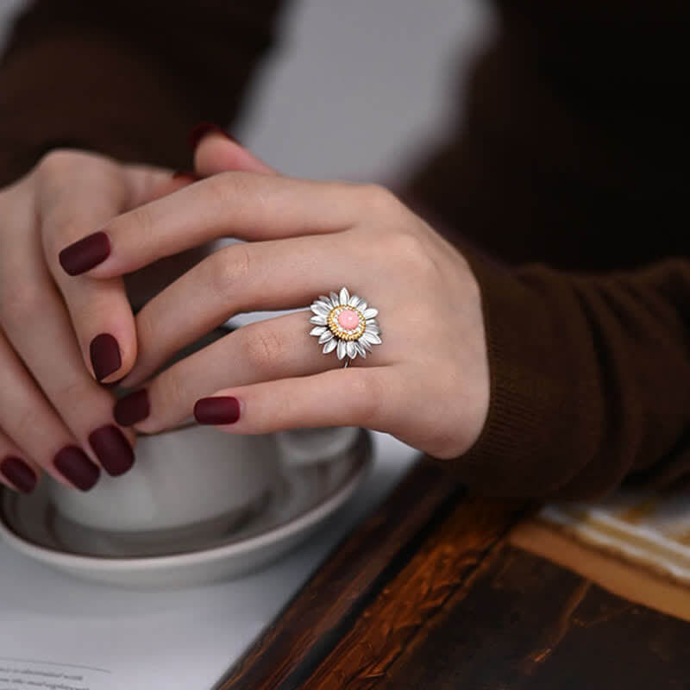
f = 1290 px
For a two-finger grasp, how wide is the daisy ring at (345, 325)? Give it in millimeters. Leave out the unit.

21

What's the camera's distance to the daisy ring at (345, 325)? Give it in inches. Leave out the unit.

14

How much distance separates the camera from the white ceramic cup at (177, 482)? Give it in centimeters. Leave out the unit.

39

